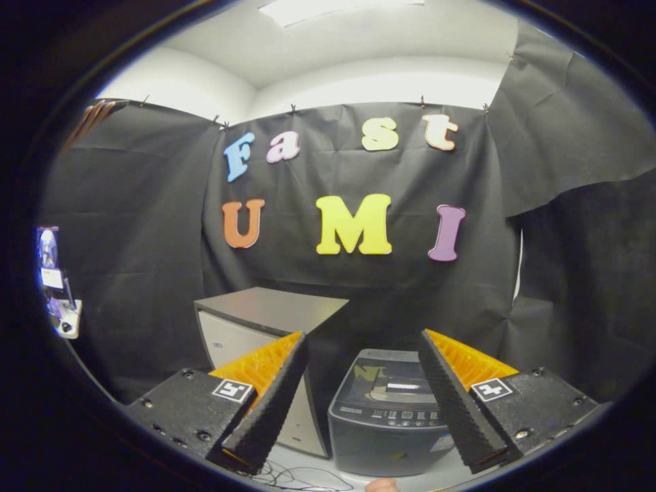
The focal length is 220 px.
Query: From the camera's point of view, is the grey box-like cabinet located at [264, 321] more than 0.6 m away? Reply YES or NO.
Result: NO
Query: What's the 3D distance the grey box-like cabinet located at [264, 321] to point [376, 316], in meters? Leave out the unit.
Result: 0.692
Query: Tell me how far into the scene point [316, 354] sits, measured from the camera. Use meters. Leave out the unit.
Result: 0.464
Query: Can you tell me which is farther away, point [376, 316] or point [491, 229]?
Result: point [376, 316]
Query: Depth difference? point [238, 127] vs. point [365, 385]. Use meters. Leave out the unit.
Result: 0.758
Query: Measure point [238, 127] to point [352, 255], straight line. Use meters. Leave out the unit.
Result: 1.330
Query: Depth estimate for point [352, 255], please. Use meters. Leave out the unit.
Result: 1.030
